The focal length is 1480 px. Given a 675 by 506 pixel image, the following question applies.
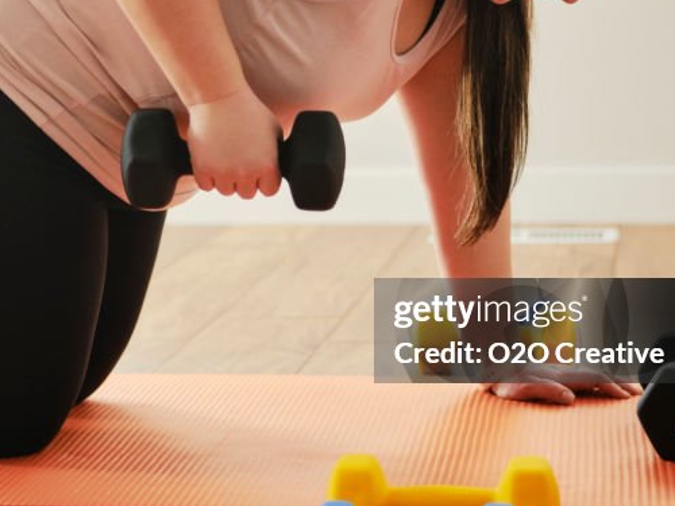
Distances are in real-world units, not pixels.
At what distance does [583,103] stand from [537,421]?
5.67ft

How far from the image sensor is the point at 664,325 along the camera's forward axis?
162 centimetres

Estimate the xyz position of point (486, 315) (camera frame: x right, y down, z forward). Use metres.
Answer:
(0.17, 0.07, 1.69)

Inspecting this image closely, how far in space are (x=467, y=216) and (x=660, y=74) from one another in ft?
5.58

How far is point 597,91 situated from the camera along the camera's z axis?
3.18 meters

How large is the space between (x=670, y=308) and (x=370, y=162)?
1627 millimetres

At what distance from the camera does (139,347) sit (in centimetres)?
203

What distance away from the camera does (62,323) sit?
143 centimetres

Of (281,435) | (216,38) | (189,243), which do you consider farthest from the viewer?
(189,243)

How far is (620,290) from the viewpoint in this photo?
5.78 ft

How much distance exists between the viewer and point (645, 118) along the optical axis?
10.4ft

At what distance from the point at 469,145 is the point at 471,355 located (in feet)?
0.94

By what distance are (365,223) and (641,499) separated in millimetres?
1960

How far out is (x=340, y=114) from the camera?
4.82ft

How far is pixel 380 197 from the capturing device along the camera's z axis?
3.24 m

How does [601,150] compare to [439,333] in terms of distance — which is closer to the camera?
[439,333]

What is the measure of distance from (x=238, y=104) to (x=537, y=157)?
200cm

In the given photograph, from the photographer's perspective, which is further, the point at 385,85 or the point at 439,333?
the point at 439,333

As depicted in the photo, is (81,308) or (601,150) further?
(601,150)

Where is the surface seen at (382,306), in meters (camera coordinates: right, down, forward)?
(0.07, 0.08, 2.28)

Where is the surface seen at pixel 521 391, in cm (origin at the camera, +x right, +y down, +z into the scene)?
(20, 15, 163)

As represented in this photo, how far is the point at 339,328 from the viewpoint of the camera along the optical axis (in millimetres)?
2137

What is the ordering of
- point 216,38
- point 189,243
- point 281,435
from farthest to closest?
point 189,243 → point 281,435 → point 216,38
